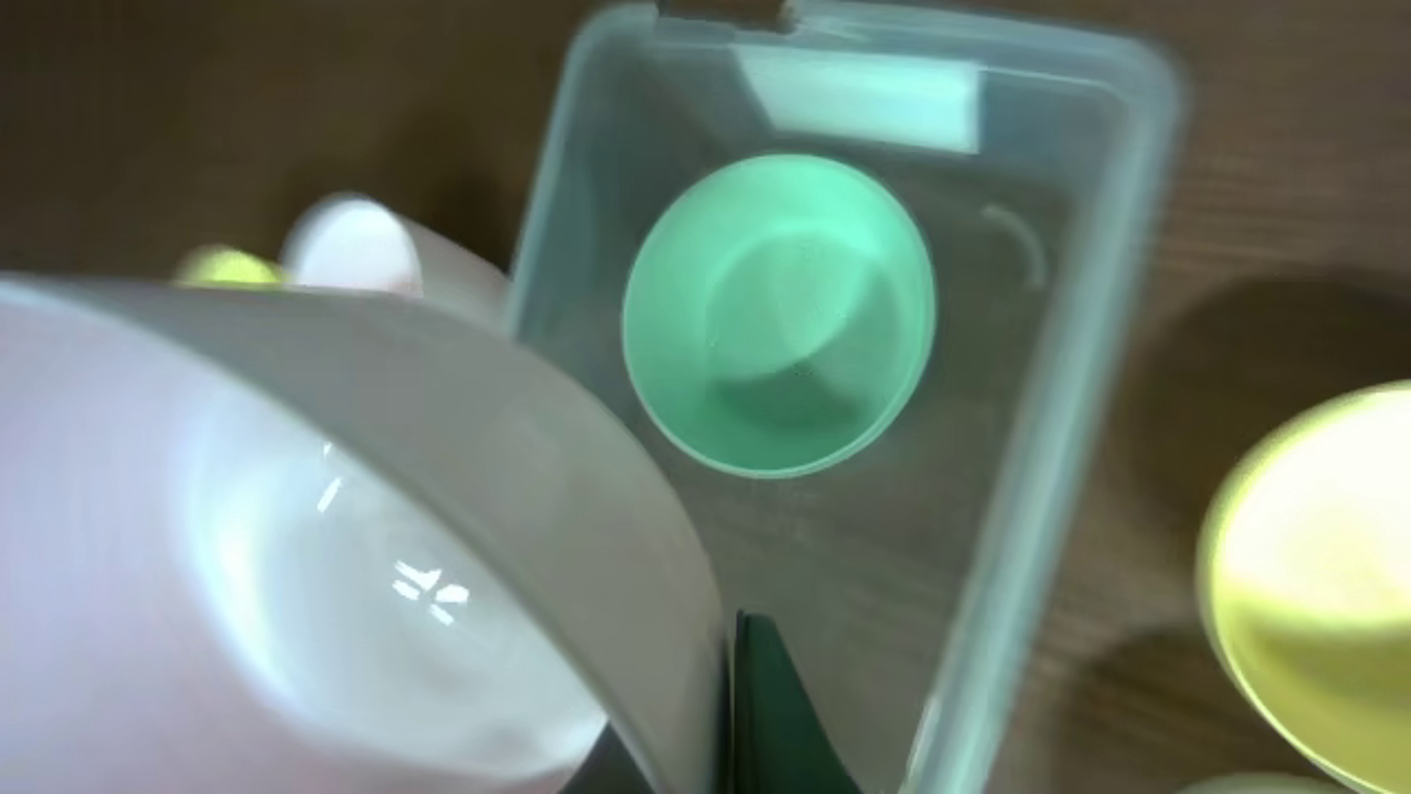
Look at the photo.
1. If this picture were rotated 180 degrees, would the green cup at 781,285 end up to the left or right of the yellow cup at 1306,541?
right
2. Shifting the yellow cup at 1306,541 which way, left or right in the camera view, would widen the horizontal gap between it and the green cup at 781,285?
right
